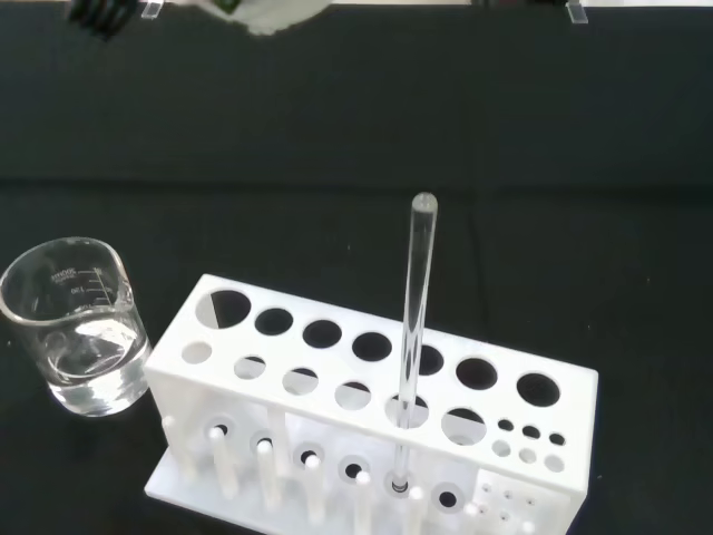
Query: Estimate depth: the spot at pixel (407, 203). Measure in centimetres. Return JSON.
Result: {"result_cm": 57.5}
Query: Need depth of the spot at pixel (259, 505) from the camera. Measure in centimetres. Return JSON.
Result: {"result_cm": 38.9}
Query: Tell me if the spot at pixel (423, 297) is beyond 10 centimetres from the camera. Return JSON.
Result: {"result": true}
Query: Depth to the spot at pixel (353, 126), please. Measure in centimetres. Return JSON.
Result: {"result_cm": 65.0}
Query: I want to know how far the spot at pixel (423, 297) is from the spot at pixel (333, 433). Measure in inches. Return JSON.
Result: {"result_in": 8.1}
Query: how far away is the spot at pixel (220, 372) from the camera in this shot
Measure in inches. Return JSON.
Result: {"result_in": 13.8}
